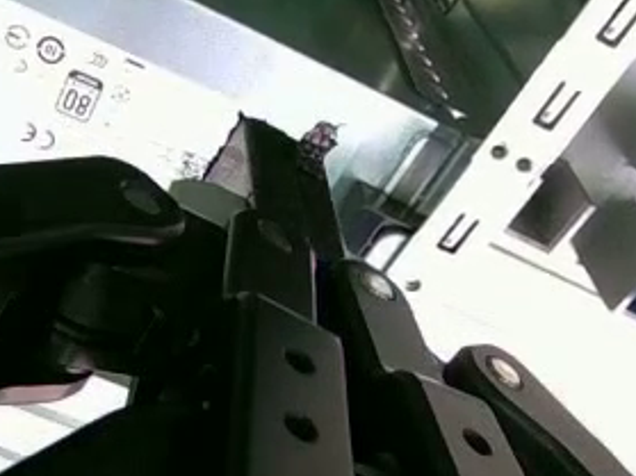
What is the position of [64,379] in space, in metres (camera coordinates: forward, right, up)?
(0.111, -0.032, -0.018)

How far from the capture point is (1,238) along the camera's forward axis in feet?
0.300

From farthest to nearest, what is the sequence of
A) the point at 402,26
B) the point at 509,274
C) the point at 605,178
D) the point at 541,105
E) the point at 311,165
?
1. the point at 509,274
2. the point at 605,178
3. the point at 402,26
4. the point at 541,105
5. the point at 311,165

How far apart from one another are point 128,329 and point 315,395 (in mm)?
32

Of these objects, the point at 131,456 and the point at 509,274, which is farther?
the point at 509,274

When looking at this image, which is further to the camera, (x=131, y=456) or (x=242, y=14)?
(x=242, y=14)

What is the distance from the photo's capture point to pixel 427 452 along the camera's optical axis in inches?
3.56

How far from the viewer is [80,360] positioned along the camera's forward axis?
110 millimetres

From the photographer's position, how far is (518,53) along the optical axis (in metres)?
0.244

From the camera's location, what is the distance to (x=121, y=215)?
0.357 ft

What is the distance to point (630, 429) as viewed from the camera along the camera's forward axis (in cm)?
50.5

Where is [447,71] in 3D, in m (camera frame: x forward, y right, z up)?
(0.261, 0.036, 0.047)

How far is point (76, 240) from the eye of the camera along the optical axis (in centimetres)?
10.0

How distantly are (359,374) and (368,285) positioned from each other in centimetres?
2.1

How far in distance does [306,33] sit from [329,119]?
0.024 meters

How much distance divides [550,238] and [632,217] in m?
0.054

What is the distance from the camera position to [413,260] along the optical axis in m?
0.225

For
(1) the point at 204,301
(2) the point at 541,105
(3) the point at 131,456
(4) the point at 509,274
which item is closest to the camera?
(3) the point at 131,456

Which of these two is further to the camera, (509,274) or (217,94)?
(509,274)

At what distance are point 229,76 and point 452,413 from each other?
13.2cm

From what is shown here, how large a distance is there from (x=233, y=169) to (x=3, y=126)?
89 mm

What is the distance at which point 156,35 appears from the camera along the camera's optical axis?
0.671 feet

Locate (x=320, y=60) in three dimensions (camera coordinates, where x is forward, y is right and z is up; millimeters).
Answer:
(213, 0, 42)
